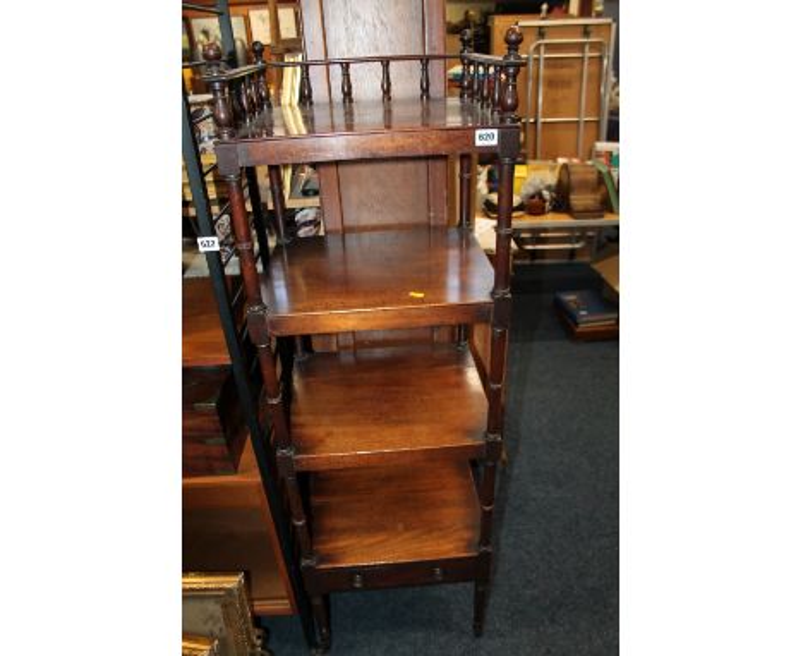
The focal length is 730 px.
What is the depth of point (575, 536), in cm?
202.6
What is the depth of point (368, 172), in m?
1.587
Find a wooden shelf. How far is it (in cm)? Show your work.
Position in the image: (364, 133)
Endpoints: (217, 146), (515, 126)
Apparent size = √((515 − 217)² + (146 − 126)²) = 299 px
Actual size ≈ 46.6 cm
Depth = focal length × actual size / apparent size = 730 × 46.6 / 299 = 113.8 cm
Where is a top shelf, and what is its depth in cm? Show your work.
Position in the image: (364, 119)
Endpoints: (213, 115), (515, 102)
Apparent size = √((515 − 213)² + (115 − 102)²) = 302 px
Actual size ≈ 47.7 cm
Depth = focal length × actual size / apparent size = 730 × 47.7 / 302 = 115.3 cm
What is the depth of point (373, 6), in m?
1.458
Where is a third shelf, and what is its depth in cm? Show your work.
Position in the image: (386, 407)
Endpoints: (290, 416), (484, 399)
Apparent size = √((484 − 290)² + (416 − 399)²) = 195 px
Actual size ≈ 40.0 cm
Depth = focal length × actual size / apparent size = 730 × 40.0 / 195 = 149.7 cm
